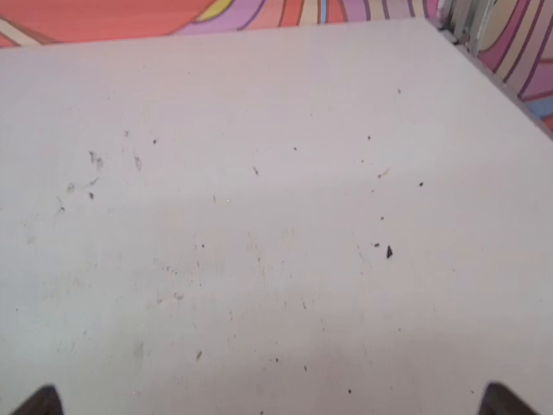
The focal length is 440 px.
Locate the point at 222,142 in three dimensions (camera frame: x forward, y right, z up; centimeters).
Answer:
(28.5, -3.5, 4.1)

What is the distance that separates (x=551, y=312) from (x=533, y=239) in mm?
42

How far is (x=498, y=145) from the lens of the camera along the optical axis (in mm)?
289

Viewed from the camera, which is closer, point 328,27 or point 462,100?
point 462,100

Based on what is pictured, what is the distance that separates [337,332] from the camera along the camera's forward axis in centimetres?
20.0

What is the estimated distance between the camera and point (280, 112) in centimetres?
30.9

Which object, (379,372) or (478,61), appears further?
(478,61)

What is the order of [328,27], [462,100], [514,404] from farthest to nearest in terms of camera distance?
[328,27], [462,100], [514,404]

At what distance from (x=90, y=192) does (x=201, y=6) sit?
0.698 feet

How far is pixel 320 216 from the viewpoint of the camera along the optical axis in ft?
0.800

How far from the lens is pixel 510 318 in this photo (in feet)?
0.676

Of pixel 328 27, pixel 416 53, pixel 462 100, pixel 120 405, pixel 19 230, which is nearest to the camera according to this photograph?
pixel 120 405

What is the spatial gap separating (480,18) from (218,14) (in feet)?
0.831

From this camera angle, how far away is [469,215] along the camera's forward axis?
247 millimetres

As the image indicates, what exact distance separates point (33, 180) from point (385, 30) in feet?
1.048

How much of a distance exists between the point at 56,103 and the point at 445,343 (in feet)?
0.958

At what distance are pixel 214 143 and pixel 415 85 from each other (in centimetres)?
16.6

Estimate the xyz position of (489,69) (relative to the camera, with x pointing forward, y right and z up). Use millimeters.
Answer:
(413, 206, 126)

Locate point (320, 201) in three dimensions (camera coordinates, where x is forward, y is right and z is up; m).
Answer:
(0.251, 0.025, 0.004)

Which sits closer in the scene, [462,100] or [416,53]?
[462,100]

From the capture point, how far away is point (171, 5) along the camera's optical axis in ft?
1.242

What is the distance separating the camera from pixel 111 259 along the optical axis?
0.223 m

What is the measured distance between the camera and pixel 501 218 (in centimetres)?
24.6
